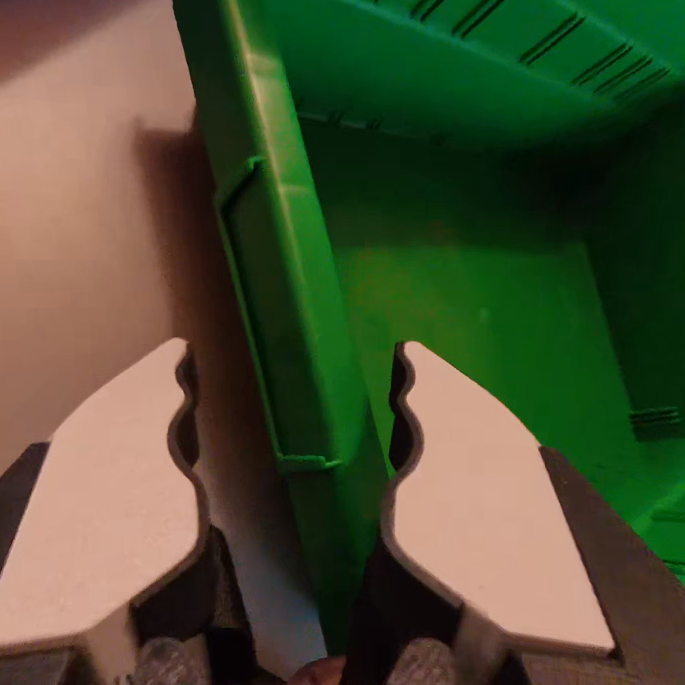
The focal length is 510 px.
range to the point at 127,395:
100 mm
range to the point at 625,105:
302 mm
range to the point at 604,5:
216 mm
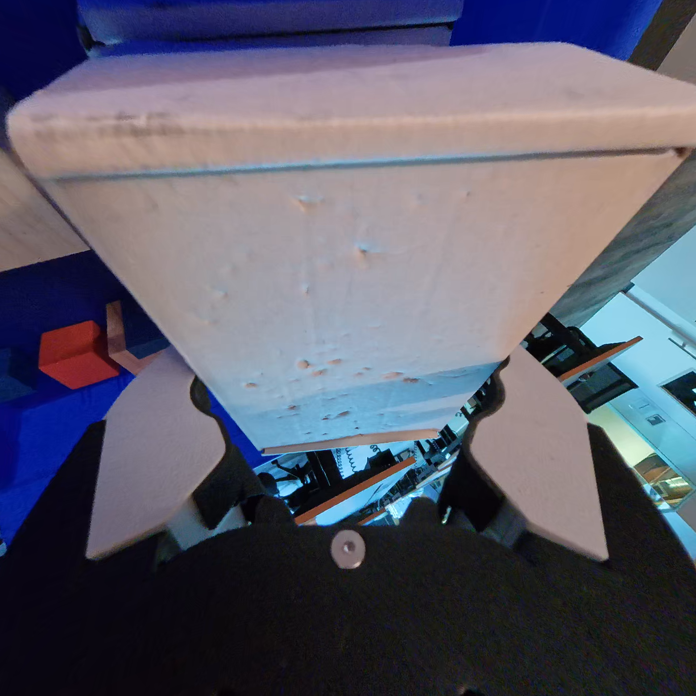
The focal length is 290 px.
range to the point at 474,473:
67 mm
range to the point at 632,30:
72 mm
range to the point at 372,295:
70 mm
